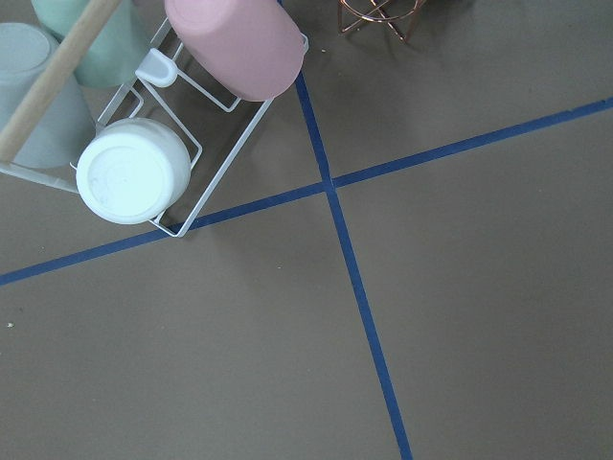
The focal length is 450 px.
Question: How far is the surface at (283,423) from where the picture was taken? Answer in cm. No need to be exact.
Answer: 42 cm.

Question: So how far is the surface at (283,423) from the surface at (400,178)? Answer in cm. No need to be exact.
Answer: 25 cm.

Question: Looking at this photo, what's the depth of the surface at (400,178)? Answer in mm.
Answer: 420 mm.

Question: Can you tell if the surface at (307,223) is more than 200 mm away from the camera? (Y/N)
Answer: Y.

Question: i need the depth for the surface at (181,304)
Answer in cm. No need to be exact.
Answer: 43 cm.

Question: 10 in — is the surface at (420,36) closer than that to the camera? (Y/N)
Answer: N.

